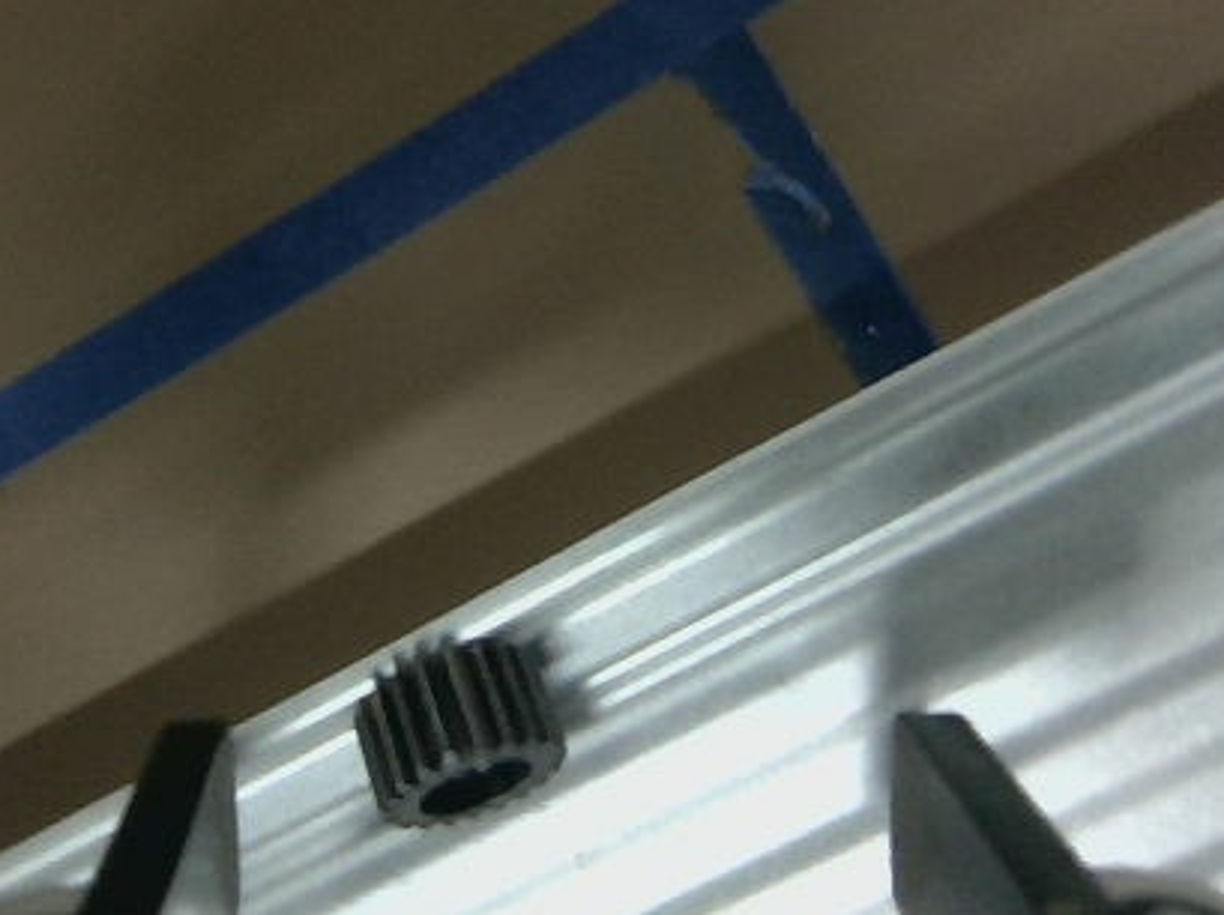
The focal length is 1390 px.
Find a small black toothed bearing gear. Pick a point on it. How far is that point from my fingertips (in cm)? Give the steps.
Where the fingertips would meet: pixel (557, 775), depth ≈ 16.0 cm
Small black toothed bearing gear: pixel (459, 731), depth ≈ 14.7 cm
Forward = object depth − fingertip depth = 14.7 − 16.0 = -1.3 cm
Right of the fingertips ≈ -1.1 cm
Down from the fingertips ≈ -1.0 cm
Distance = √(forward² + right² + down²) = √((-1.3)² + (-1.1)² + (-1.0)²) = 2.0 cm
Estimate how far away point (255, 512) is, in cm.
16.8
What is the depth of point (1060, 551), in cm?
15.2
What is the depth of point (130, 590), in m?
0.17
